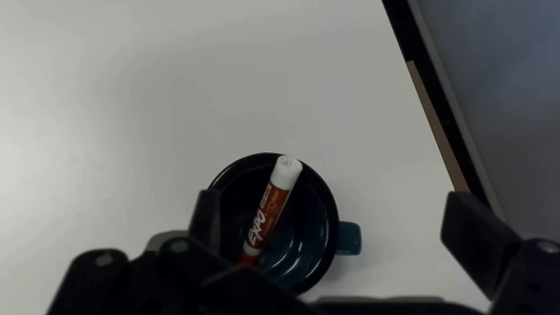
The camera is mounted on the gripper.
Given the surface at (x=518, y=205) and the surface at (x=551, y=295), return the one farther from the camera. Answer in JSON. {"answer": "surface at (x=518, y=205)"}
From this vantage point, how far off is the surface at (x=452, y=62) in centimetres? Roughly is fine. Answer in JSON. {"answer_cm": 129}
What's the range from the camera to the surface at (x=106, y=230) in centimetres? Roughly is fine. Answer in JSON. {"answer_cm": 35}
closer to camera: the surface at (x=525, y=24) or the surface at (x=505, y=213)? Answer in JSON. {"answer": "surface at (x=525, y=24)"}
